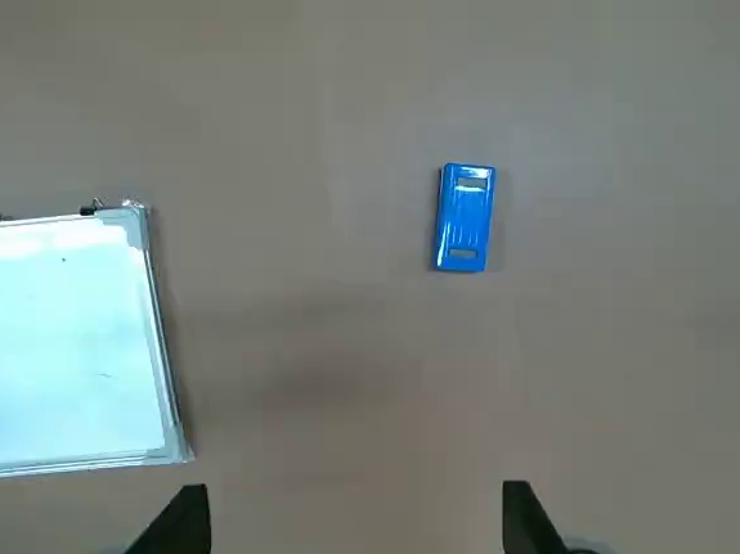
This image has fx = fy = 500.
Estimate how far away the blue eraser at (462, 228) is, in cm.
51.0
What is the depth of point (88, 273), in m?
0.544
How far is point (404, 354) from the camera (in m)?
0.569
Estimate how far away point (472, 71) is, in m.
0.517
